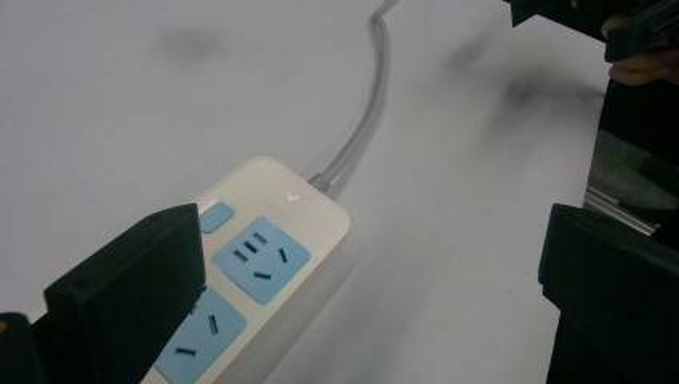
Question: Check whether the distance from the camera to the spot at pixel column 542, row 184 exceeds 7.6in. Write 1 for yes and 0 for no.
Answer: 1

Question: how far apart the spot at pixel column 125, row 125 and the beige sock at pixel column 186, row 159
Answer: I don't see a beige sock.

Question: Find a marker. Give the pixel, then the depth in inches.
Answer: This photo doesn't show any marker.

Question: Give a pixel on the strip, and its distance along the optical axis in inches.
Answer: column 261, row 260, 6.5in

